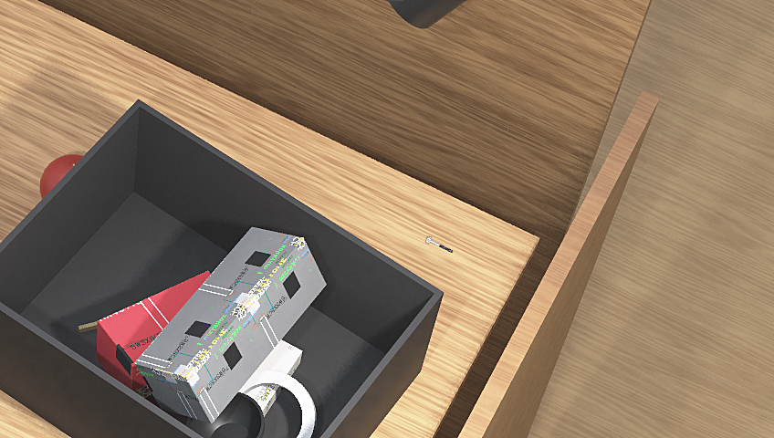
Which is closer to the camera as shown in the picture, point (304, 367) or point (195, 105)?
point (304, 367)

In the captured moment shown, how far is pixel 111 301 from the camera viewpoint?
2.525 meters

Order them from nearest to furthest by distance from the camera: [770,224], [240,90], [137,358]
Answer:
[137,358] < [240,90] < [770,224]

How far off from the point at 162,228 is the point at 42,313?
0.574 ft

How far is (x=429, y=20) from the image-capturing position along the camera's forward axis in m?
2.483

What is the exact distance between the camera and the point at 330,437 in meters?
2.286

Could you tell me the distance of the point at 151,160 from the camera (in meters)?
2.535

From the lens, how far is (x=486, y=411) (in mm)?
2155

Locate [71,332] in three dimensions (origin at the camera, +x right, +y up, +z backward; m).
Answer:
(-0.346, -0.125, -2.497)

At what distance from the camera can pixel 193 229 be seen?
259.0 centimetres

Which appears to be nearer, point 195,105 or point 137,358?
point 137,358

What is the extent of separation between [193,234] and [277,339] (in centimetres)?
26.5

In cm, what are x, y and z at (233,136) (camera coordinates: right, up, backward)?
(-18.1, 9.7, -267.3)

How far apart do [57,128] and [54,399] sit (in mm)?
395

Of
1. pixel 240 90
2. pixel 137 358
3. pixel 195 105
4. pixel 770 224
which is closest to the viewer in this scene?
pixel 137 358

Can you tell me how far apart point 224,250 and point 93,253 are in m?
0.147

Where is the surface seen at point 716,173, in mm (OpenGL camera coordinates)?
(544, 75, -3760)

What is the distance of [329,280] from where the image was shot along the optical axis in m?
2.495

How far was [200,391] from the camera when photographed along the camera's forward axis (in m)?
2.292

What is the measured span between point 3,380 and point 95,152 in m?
0.263

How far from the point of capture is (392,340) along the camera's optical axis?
2507mm

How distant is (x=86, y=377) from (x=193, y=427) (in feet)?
0.496
